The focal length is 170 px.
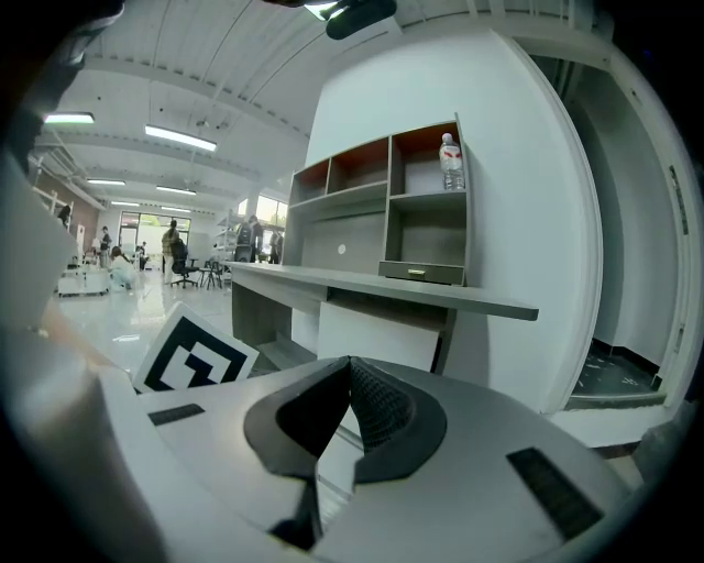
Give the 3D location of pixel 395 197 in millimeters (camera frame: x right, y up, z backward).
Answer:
(145, 261, -493)

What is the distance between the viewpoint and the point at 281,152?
8.384ft

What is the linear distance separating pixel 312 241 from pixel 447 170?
0.713 metres

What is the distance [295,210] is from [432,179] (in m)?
0.705

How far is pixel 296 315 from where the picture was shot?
923mm

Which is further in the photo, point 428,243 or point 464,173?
point 428,243

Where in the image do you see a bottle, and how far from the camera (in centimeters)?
[449,161], 39.2 centimeters

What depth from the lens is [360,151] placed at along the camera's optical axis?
0.615m

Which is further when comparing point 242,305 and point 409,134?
point 242,305

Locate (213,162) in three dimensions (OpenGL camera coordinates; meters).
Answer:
(-2.953, 2.527, -2.540)

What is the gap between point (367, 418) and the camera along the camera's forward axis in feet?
0.270

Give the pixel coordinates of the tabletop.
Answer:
(440, 295)

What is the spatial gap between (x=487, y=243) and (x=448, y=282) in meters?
0.249

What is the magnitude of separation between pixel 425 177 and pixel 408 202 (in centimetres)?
16.5

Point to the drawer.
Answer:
(424, 272)

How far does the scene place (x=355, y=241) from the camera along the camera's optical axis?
73.6 centimetres

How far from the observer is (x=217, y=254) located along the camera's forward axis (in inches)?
133.53

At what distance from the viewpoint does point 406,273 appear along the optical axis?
0.431 metres

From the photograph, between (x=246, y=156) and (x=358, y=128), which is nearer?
(x=358, y=128)

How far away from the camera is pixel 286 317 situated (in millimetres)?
853
